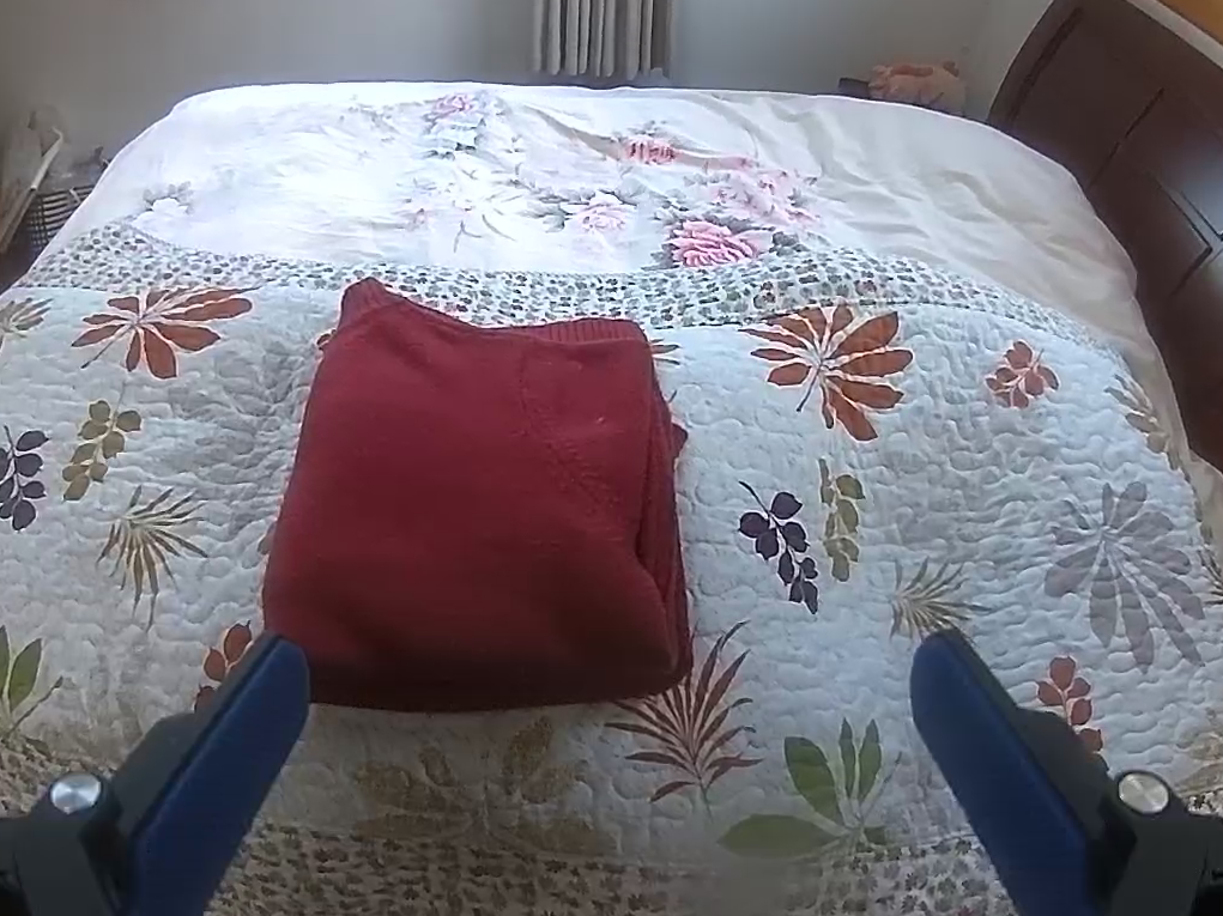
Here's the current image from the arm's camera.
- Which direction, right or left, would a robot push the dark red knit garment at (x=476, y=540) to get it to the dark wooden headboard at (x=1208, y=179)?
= right
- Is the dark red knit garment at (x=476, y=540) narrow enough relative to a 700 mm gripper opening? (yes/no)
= yes
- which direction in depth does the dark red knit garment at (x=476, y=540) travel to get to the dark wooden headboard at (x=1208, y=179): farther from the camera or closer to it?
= farther
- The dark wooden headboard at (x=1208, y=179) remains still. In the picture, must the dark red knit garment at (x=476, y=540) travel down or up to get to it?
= up
